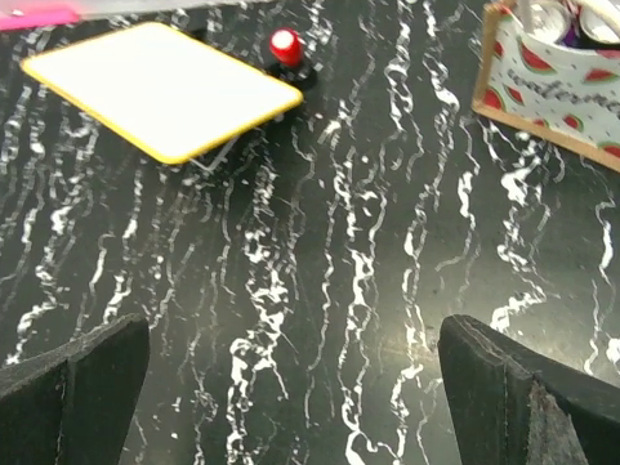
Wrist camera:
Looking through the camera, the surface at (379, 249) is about 0.57 m away.
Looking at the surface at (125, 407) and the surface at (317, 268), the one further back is the surface at (317, 268).
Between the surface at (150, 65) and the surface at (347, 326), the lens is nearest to the surface at (347, 326).
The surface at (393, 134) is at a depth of 0.61 m.
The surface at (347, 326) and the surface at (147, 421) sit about 0.26 m from each other.
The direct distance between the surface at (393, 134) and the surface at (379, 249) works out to 0.14 m.
